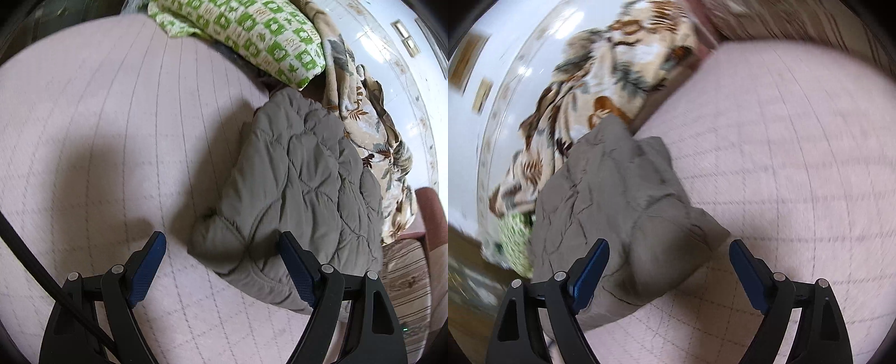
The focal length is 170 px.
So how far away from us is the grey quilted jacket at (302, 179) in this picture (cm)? 15.5 cm
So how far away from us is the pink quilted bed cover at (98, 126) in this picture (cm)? 13.7 cm
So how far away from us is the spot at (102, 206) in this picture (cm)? 11.7 cm
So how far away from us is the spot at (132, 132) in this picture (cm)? 15.8 cm
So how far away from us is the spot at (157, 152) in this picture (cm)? 16.8 cm
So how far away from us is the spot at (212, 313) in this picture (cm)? 13.4 cm
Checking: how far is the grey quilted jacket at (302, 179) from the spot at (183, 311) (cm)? 16.6 cm
